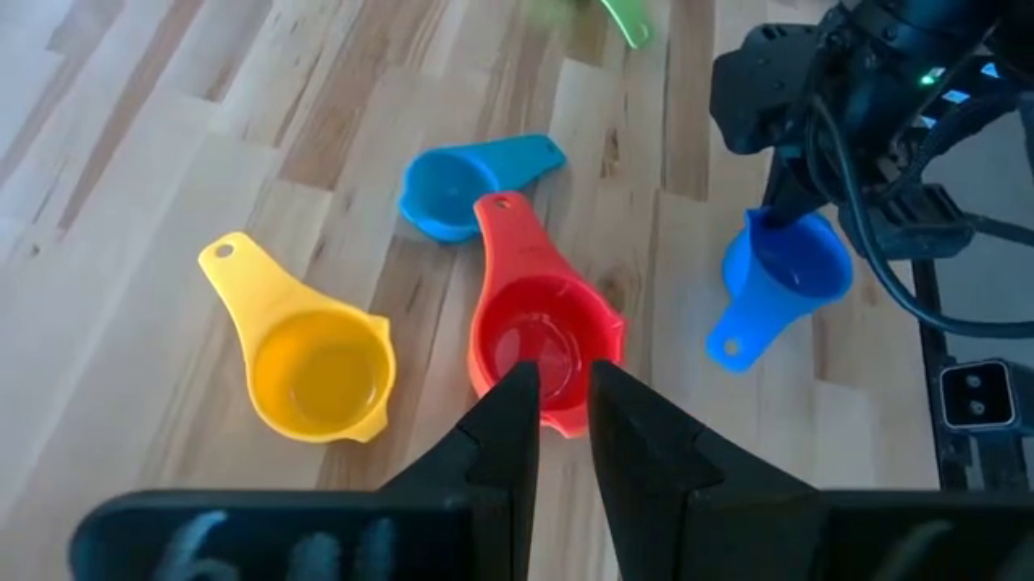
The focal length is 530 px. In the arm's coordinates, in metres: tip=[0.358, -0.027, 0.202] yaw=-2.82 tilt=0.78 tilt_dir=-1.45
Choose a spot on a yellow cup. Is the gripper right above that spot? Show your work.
Yellow cup: at (317, 349)
Where the gripper would land: (469, 474)
Offset right in the image ≈ -0.091 m
Offset up in the image ≈ 0.066 m
Image right, in the arm's axes = (cos(yaw), sin(yaw)) = (cos(-2.82), sin(-2.82)) = (-0.949, -0.316)
Image up, in the arm's axes = (-sin(yaw), cos(yaw)) = (0.316, -0.949)
Move = offset right × image right + offset up × image up = -0.091 × (-0.949, -0.316) + 0.066 × (0.316, -0.949) = (0.107, -0.034) m
New position = tip + move = (0.358, -0.027) + (0.107, -0.034) = (0.465, -0.061) m
Distance to move = √(0.107² + (-0.034)²) = 0.112 m
Lined up (within 0.02 m)? 0.112 ≥ 0.02, so no
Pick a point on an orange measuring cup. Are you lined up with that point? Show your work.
Orange measuring cup: at (546, 321)
Where the gripper would land: (469, 474)
Offset right in the image ≈ 0.042 m
Offset up in the image ≈ 0.087 m
Image right, in the arm's axes = (cos(yaw), sin(yaw)) = (cos(-2.82), sin(-2.82)) = (-0.949, -0.316)
Image up, in the arm's axes = (-sin(yaw), cos(yaw)) = (0.316, -0.949)
Move = offset right × image right + offset up × image up = 0.042 × (-0.949, -0.316) + 0.087 × (0.316, -0.949) = (-0.012, -0.096) m
New position = tip + move = (0.358, -0.027) + (-0.012, -0.096) = (0.346, -0.123) m
Distance to move = √((-0.012)² + (-0.096)²) = 0.097 m
Lined up (within 0.02 m)? 0.097 ≥ 0.02, so no
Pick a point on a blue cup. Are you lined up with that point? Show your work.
Blue cup: at (454, 175)
Where the gripper would land: (469, 474)
Offset right in the image ≈ -0.019 m
Offset up in the image ≈ 0.182 m
Image right, in the arm's axes = (cos(yaw), sin(yaw)) = (cos(-2.82), sin(-2.82)) = (-0.949, -0.316)
Image up, in the arm's axes = (-sin(yaw), cos(yaw)) = (0.316, -0.949)
Move = offset right × image right + offset up × image up = -0.019 × (-0.949, -0.316) + 0.182 × (0.316, -0.949) = (0.076, -0.167) m
New position = tip + move = (0.358, -0.027) + (0.076, -0.167) = (0.434, -0.194) m
Distance to move = √(0.076² + (-0.167)²) = 0.183 m
Lined up (within 0.02 m)? 0.183 ≥ 0.02, so no
